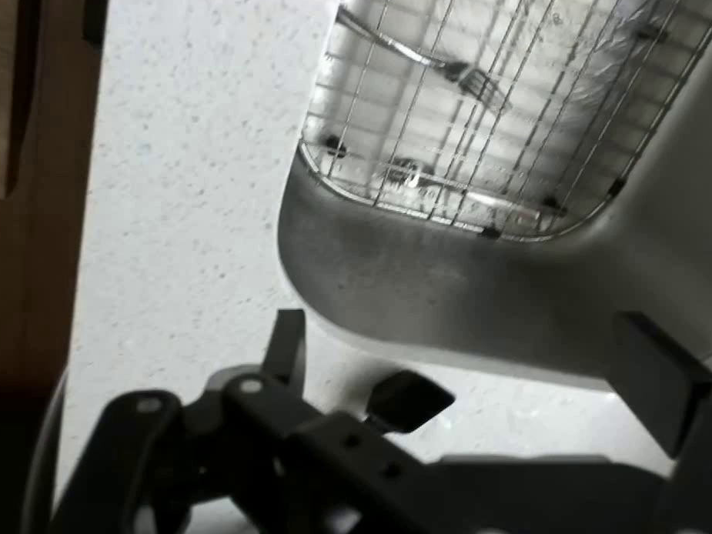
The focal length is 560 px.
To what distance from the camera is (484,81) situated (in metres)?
0.540

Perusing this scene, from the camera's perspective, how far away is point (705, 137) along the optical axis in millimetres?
543

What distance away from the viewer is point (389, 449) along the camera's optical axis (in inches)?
3.54

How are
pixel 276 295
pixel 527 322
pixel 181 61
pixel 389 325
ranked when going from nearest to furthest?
pixel 181 61, pixel 276 295, pixel 389 325, pixel 527 322

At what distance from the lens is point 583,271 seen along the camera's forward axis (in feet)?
2.023

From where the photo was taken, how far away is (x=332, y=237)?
519mm

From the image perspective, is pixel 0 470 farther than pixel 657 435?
Yes

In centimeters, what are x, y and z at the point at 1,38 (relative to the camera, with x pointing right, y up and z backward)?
(-25.1, 16.2, -40.0)

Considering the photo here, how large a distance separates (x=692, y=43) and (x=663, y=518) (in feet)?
2.016

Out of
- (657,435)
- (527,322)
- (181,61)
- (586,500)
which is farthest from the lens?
(527,322)

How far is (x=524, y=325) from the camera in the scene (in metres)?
0.509

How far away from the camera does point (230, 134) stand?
29.2 cm

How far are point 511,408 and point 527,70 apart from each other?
0.319 m

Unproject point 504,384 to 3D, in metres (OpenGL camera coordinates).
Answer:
(0.112, -0.089, -0.427)

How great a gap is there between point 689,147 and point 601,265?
14.2cm

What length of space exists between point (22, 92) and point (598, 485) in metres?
0.486

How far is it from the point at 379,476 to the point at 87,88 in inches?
48.68

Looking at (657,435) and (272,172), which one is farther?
(272,172)

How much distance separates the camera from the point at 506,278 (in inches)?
22.89

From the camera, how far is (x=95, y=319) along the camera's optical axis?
1.114ft

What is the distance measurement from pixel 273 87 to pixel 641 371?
0.213m

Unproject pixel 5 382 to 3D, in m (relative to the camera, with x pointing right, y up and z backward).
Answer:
(-0.907, -0.300, -1.447)
